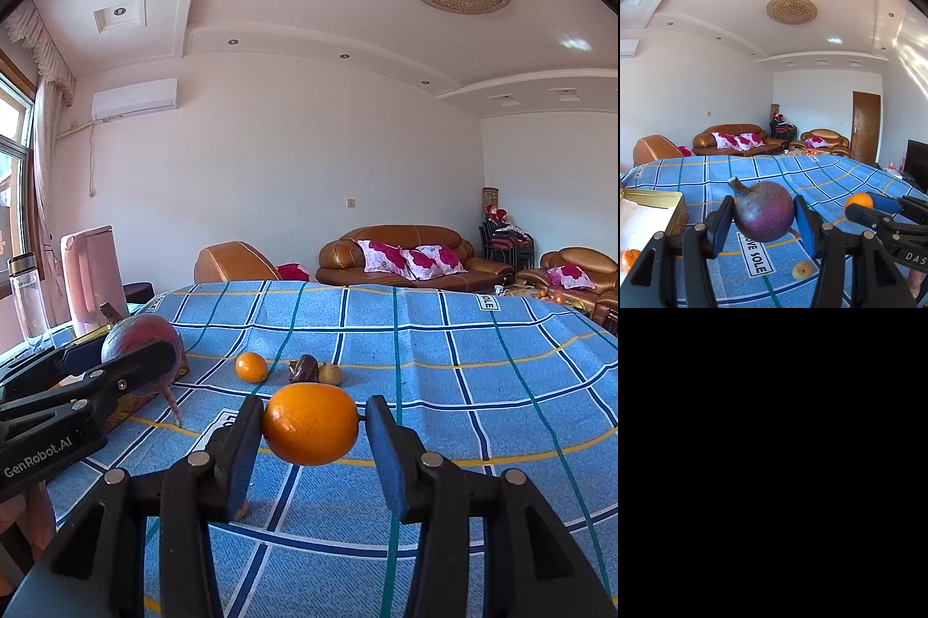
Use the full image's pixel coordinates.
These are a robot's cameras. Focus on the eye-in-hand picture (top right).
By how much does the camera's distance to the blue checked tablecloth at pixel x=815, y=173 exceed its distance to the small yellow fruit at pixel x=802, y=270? Compared with the small yellow fruit at pixel x=802, y=270, the blue checked tablecloth at pixel x=815, y=173 is farther from the lens by 34.7 centimeters.
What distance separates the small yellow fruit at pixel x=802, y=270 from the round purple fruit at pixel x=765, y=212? The straight-line distance between the small yellow fruit at pixel x=802, y=270 and the round purple fruit at pixel x=765, y=212 is 11.7 centimeters.
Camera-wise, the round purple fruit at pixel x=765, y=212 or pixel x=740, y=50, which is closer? Checking the round purple fruit at pixel x=765, y=212 against pixel x=740, y=50, the one with less depth is the round purple fruit at pixel x=765, y=212.
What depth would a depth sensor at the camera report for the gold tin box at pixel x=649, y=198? Measured from the camera, the gold tin box at pixel x=649, y=198 is 21.7 centimeters away.
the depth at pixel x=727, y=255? Along the camera's viewing axis, pixel x=727, y=255 is 16.5 centimeters out.
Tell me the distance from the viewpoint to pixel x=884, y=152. Measured from the camera, pixel x=884, y=152 is 326.2 centimeters away.
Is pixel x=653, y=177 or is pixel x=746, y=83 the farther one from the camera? Looking at pixel x=653, y=177 and pixel x=746, y=83, the one further back is pixel x=746, y=83.
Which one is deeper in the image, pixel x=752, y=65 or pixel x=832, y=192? Between pixel x=752, y=65 and pixel x=832, y=192, the one that lies farther from the camera is pixel x=752, y=65.
